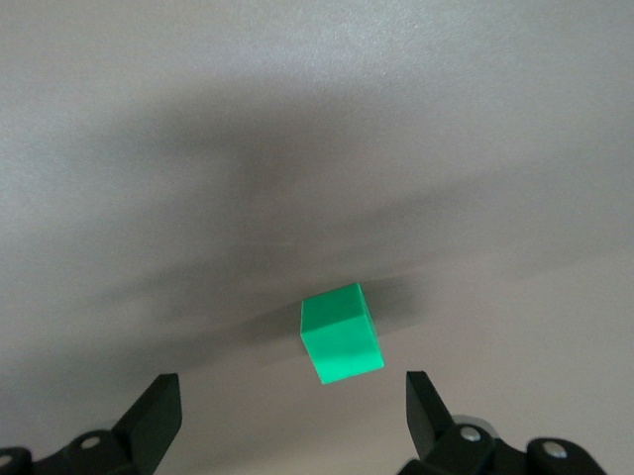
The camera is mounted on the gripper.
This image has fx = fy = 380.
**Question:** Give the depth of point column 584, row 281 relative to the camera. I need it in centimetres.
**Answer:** Its depth is about 22.7 centimetres.

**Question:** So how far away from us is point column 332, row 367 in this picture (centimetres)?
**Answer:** It's about 20.5 centimetres away.

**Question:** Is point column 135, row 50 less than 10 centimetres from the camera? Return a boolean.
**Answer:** False

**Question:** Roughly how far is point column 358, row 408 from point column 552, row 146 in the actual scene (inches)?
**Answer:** About 7.9 inches.

